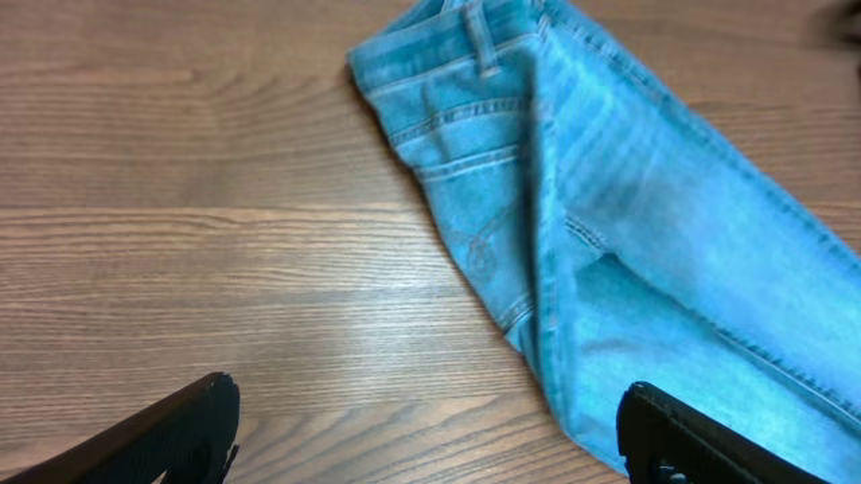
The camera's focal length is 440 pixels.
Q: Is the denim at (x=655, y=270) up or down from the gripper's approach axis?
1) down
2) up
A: 1)
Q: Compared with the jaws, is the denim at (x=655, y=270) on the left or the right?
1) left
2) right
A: 2)
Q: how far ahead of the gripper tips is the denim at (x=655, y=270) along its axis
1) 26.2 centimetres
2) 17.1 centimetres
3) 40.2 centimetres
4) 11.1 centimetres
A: 1)
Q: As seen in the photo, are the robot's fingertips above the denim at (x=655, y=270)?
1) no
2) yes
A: 1)
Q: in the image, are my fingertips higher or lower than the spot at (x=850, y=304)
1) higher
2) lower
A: 2)
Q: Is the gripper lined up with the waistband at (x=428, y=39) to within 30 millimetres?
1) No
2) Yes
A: 1)
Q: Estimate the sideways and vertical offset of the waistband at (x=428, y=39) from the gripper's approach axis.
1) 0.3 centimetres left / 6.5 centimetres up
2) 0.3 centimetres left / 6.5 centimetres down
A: 1)
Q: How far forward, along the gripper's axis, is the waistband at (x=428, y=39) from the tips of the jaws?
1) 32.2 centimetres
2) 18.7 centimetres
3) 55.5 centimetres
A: 1)
